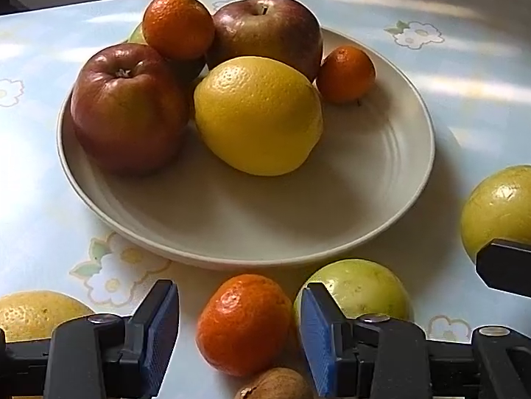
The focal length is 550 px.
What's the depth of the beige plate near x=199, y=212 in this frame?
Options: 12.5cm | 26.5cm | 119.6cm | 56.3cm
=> 26.5cm
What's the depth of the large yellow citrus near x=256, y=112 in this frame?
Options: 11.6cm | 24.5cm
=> 24.5cm
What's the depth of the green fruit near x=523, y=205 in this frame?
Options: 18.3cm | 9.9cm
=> 18.3cm
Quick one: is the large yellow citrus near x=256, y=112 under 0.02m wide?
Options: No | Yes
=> No
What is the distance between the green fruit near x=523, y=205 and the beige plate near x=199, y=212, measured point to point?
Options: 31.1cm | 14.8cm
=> 14.8cm
